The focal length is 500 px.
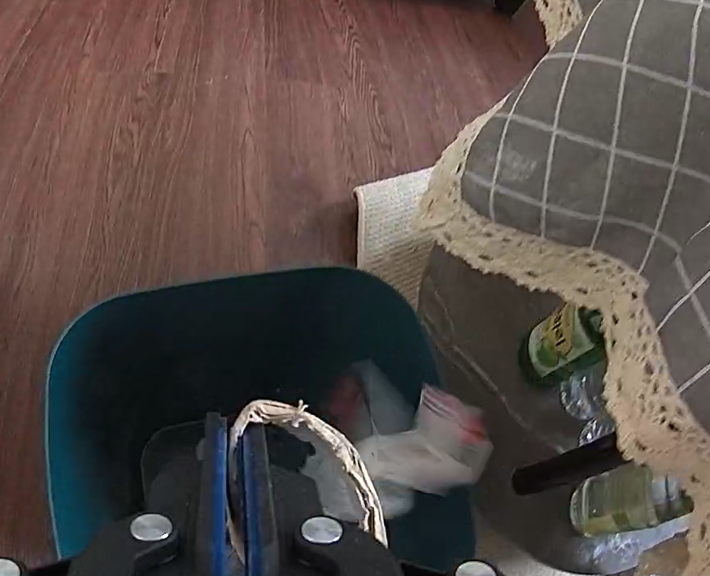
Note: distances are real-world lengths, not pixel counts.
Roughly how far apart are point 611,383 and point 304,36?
869 mm

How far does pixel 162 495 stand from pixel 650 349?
205mm

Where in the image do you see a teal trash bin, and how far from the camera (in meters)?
(108, 400), 0.328 meters

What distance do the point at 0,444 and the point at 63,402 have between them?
30.6 centimetres

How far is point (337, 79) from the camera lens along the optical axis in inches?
32.78

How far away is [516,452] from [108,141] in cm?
66.4

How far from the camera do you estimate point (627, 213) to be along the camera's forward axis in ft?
0.751

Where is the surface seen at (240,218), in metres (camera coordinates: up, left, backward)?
(0.093, 0.149, -0.642)

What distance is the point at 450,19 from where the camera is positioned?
106.6cm

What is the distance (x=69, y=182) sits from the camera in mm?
596

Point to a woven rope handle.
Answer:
(345, 454)

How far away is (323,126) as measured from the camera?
2.508 ft

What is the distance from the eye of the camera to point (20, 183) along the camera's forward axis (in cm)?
57.3

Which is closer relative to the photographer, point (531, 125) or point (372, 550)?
point (372, 550)

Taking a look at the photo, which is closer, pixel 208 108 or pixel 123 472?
pixel 123 472

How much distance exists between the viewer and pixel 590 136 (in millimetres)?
216

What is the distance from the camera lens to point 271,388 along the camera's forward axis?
480mm

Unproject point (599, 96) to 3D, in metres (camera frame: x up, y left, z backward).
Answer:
(0.088, -0.120, -0.204)

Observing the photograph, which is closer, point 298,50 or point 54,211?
point 54,211
